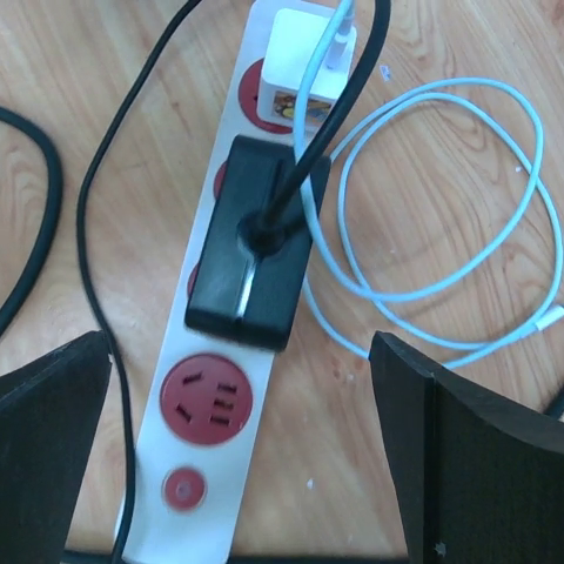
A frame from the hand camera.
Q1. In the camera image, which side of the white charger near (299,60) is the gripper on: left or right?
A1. Left.

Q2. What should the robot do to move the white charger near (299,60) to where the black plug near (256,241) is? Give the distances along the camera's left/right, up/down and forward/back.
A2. Left by 1.6 centimeters; down by 7.1 centimeters; back by 4.5 centimeters.

